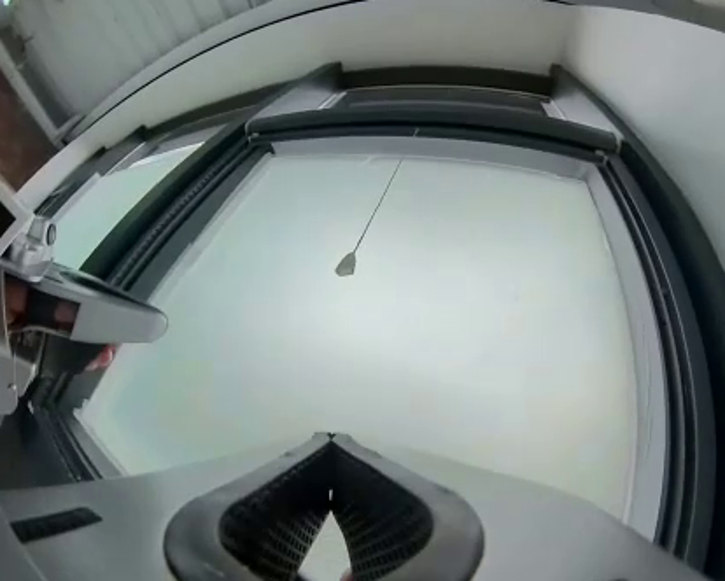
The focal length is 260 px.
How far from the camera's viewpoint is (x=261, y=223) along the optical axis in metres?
0.48

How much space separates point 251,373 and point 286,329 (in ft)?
0.24

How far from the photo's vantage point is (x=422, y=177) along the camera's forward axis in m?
0.50

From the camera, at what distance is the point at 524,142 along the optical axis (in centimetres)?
43.6

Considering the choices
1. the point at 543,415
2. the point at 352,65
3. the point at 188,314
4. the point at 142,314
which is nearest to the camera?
the point at 142,314

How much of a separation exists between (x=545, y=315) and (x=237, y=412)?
39.3cm

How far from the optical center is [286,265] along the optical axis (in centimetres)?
40.5

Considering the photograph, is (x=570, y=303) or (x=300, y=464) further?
(x=570, y=303)

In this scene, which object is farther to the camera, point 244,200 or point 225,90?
point 225,90

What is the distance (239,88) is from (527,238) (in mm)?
1596

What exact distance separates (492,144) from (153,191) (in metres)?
0.70

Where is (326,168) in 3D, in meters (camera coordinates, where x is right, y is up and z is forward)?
(-0.077, 0.275, 0.566)

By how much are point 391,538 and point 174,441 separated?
1.063ft

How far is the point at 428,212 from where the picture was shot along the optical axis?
0.44 meters

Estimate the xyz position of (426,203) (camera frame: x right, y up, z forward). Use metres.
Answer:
(0.113, 0.151, 0.452)

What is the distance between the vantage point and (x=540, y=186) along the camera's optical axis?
0.45 meters

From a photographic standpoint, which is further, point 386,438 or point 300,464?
point 386,438

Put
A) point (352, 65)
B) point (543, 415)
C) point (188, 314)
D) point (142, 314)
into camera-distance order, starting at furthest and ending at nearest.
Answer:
point (352, 65) → point (188, 314) → point (543, 415) → point (142, 314)

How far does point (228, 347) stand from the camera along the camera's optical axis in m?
0.33

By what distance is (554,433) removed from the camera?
22.2 cm

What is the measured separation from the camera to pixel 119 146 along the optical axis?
1339 mm

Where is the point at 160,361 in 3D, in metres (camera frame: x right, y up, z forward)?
(-0.302, -0.105, 0.323)

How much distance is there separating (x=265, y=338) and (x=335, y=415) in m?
0.14
